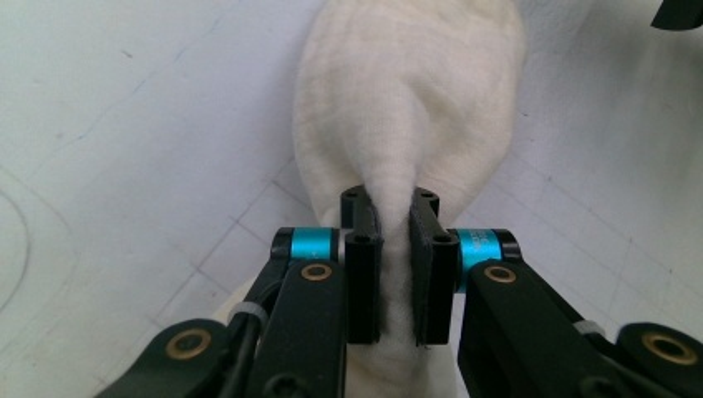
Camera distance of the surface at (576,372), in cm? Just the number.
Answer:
4.6
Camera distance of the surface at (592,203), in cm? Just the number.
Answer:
16.9
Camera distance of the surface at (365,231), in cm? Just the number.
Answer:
7.5
